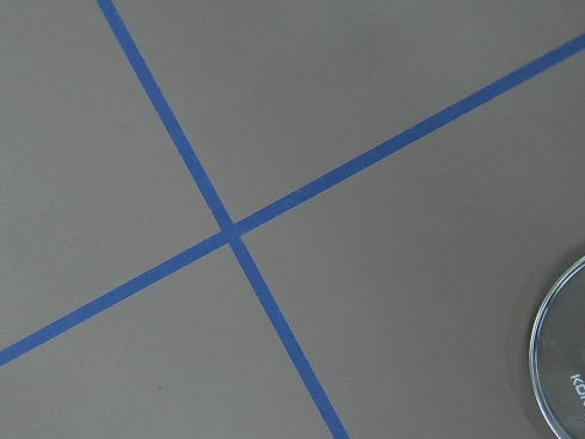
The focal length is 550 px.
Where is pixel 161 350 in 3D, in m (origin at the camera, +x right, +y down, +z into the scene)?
(-0.098, 0.098, 0.406)

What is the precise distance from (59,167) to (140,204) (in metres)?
0.068

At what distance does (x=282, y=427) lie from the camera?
405 mm

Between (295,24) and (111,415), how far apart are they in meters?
0.324

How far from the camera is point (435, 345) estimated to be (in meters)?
0.411

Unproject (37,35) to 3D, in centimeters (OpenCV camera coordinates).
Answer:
(-19.4, -14.1, 41.7)

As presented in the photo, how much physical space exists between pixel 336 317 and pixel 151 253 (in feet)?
0.480

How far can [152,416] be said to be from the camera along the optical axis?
1.324 feet

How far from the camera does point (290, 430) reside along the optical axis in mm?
405

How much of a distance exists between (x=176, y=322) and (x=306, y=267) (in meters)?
0.106

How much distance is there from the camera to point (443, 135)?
0.419m

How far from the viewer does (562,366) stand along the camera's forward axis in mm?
410

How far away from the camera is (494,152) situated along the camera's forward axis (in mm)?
418

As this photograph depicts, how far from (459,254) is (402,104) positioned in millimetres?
118

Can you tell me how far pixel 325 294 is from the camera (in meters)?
0.411

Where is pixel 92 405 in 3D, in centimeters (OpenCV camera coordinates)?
(-15.0, 14.0, 40.3)

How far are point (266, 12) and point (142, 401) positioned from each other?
0.306m

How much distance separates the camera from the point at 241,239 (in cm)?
41.2
